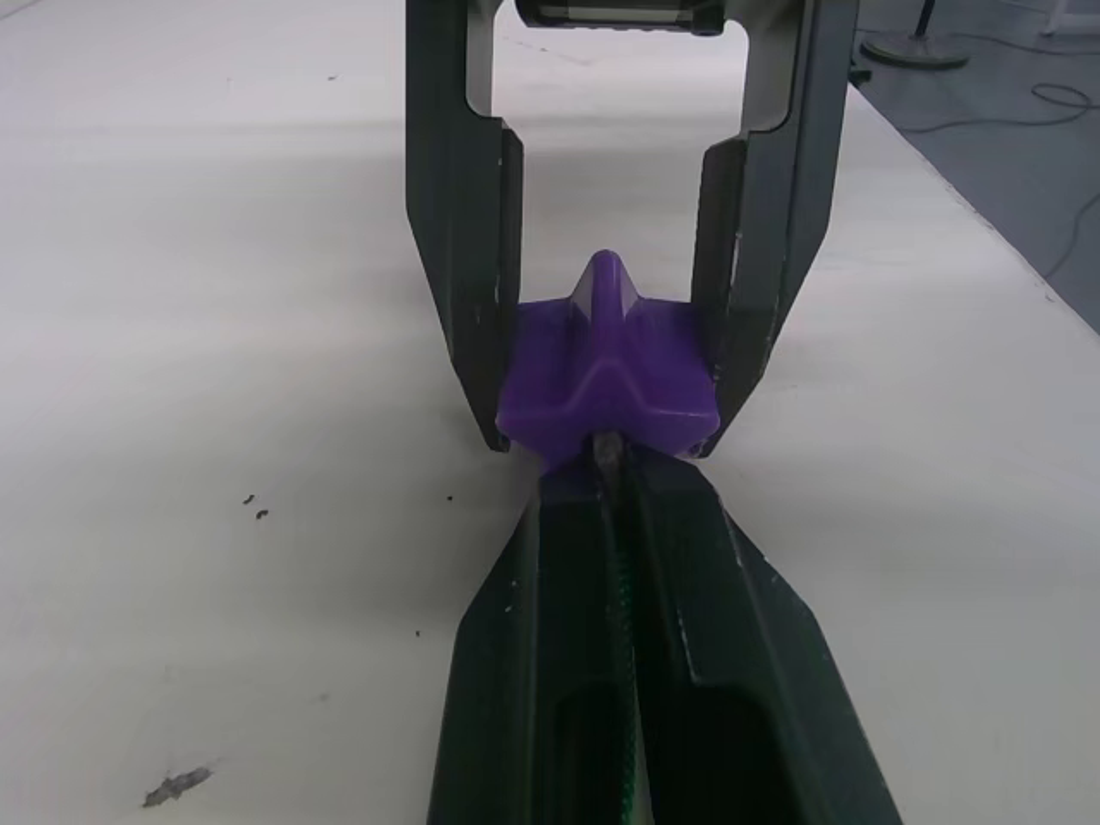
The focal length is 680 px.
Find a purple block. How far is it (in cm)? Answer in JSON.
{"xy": [605, 356], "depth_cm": 9.2}
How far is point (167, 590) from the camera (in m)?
0.102
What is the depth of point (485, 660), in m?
0.064
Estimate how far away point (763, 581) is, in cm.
6.8
